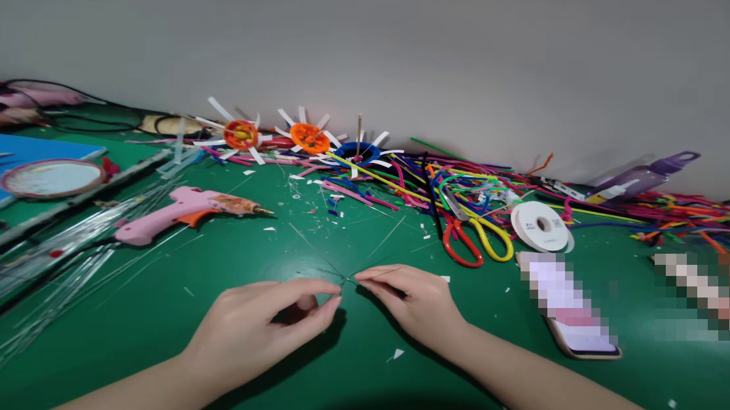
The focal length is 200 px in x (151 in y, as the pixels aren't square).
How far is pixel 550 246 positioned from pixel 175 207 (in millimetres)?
560

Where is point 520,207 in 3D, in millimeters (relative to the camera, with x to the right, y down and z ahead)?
(277, 6, 337)

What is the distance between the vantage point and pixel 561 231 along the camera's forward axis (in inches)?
13.21

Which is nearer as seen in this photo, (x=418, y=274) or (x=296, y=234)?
(x=418, y=274)

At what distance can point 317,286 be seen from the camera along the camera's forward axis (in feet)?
0.532

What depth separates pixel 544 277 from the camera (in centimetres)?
29.3

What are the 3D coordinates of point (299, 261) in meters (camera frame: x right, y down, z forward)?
(-0.081, 0.094, 0.262)

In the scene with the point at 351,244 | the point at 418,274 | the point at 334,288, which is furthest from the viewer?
the point at 351,244

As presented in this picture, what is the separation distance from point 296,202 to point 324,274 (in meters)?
0.156

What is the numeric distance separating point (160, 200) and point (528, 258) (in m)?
0.554

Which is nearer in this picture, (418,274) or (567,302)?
(418,274)

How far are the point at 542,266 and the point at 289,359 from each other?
375mm

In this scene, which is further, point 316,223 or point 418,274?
point 316,223

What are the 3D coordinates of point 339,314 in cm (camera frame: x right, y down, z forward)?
(-2.7, 15.7, 21.7)

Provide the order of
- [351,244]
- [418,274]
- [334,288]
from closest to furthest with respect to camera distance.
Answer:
1. [334,288]
2. [418,274]
3. [351,244]

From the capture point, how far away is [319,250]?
0.276 meters

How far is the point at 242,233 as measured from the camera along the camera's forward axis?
11.25 inches

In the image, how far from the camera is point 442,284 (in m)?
0.182

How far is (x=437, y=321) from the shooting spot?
166mm

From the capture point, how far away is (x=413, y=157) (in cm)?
45.2

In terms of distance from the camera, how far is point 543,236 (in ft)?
1.047

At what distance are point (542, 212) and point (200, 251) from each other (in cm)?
53.2

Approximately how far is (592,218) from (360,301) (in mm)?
569
